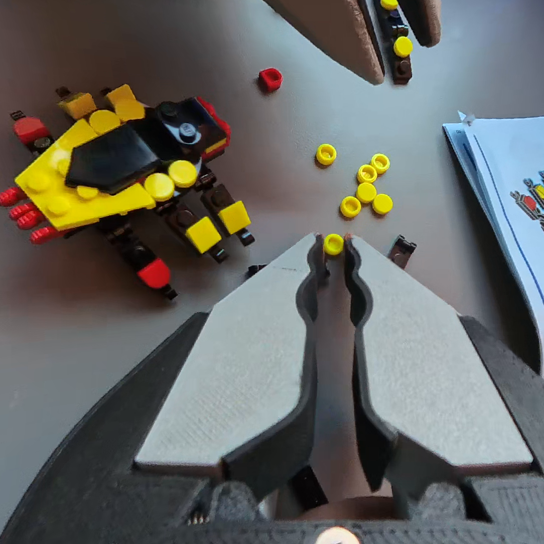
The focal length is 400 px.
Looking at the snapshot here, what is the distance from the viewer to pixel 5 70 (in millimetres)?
157

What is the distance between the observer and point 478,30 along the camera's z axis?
187 millimetres

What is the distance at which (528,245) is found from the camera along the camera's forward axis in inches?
5.70

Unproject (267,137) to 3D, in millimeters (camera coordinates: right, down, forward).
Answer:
(0, -53, 162)

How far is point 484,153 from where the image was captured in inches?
6.32

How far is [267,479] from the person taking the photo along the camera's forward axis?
0.070m

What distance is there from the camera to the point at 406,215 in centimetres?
16.0

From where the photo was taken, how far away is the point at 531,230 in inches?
5.82

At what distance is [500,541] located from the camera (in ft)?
0.152

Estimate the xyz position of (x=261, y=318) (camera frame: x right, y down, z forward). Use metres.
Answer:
(-0.001, 0.011, 0.096)

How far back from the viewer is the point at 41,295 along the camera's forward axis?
0.462 ft

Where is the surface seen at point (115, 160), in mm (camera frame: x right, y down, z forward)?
(-41, -30, 120)
